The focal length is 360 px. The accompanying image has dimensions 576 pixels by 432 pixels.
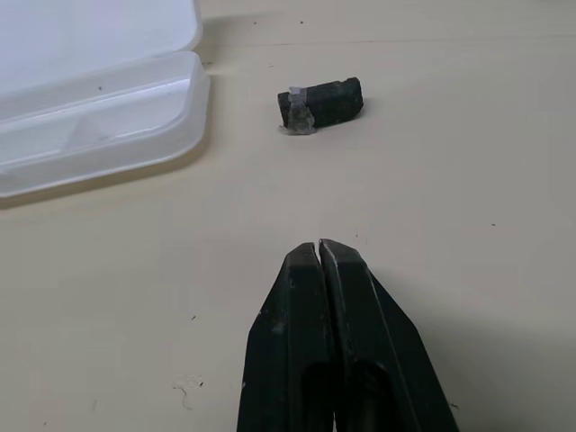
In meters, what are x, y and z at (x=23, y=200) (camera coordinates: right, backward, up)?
(-0.129, -0.174, 0.008)

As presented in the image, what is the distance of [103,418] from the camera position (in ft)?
0.339

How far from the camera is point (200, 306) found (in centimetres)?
11.9

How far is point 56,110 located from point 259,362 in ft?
0.769

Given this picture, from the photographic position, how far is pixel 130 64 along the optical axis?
0.229 m

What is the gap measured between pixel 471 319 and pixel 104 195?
0.156 m

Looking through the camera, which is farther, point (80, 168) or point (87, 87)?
point (87, 87)

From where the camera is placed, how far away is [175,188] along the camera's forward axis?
0.522 ft

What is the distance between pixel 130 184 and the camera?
0.544ft

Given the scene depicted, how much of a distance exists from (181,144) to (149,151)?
1.4cm

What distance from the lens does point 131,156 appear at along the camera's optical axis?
158mm

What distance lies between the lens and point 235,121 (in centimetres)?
18.5

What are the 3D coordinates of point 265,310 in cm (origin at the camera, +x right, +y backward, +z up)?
(-0.4, -7.1, -1.9)

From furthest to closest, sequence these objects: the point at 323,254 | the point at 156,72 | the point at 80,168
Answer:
1. the point at 156,72
2. the point at 80,168
3. the point at 323,254

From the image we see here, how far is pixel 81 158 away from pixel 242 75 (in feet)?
0.350

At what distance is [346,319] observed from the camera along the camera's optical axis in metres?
0.064

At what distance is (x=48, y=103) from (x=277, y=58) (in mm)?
151

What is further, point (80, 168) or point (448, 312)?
point (80, 168)

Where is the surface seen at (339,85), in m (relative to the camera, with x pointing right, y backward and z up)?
(0.026, -0.162, 0.060)

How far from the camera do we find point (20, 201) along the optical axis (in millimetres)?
174

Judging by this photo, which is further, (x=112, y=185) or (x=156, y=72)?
(x=156, y=72)

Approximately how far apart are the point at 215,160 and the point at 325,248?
0.319 ft

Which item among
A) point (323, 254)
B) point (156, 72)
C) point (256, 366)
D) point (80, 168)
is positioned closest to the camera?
point (256, 366)
